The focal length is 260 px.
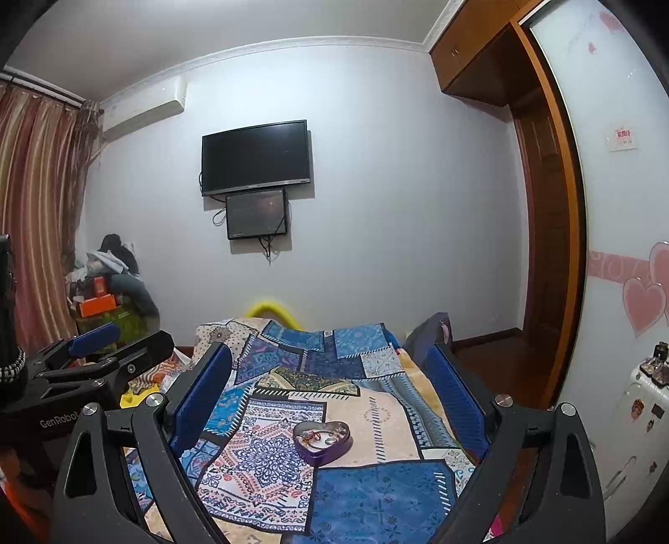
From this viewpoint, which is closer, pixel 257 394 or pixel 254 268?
pixel 257 394

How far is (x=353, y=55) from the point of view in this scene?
143.3 centimetres

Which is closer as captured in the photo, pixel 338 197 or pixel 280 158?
pixel 280 158

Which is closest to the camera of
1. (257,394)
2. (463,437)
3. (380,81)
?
(463,437)

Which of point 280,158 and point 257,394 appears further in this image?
point 280,158

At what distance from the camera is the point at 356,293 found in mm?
1702

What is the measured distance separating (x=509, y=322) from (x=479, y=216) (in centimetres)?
96.4

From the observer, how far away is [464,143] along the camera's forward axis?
1.562 m

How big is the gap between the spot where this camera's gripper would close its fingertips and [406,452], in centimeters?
35.3

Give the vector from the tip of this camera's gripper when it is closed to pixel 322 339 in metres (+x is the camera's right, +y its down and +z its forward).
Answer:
(-0.015, 0.224, 0.925)

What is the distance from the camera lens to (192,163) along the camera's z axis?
5.024 feet

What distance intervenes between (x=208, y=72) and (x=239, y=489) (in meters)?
2.379

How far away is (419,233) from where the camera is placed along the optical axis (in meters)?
1.655

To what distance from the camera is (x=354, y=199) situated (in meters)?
1.610

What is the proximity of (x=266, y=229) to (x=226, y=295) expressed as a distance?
0.542 metres

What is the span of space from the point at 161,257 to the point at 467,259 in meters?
2.248

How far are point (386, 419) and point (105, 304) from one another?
1.733m

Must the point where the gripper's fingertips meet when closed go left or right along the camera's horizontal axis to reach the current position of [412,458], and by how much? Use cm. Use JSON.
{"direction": "right", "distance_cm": 13.7}

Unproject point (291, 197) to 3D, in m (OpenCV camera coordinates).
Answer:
(-0.222, -0.509, 1.597)

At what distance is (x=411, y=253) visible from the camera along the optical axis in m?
1.673

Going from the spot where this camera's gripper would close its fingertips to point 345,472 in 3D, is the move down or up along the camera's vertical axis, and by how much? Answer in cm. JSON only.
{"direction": "down", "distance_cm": 26.1}

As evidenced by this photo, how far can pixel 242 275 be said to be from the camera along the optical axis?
1.663m

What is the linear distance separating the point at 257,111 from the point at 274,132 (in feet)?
0.897

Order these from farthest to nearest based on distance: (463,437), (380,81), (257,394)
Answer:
(380,81) > (257,394) > (463,437)

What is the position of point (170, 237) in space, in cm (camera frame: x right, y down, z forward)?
(-111.7, -28.2, 160.4)

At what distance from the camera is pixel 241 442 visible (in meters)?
0.389

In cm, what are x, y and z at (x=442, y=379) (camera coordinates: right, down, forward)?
(5.2, 4.6, 10.1)
